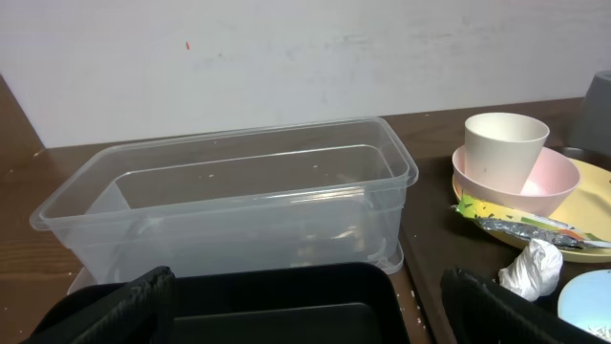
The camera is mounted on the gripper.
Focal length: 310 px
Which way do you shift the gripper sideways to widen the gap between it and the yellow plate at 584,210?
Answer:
Left.
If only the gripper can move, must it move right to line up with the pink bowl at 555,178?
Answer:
Yes.
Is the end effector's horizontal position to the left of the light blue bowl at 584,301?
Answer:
Yes.
